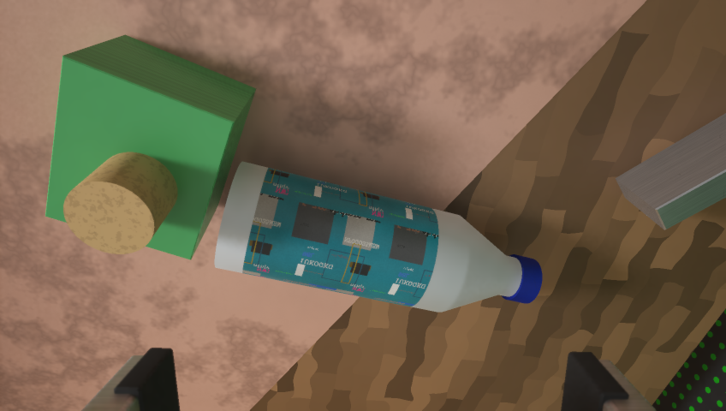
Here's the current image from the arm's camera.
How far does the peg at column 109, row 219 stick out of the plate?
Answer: 3.0 centimetres
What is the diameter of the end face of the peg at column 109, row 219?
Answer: 3.6 centimetres
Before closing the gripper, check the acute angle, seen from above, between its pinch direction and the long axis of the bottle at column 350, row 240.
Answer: 17°
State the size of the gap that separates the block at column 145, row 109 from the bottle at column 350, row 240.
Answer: 0.6 centimetres
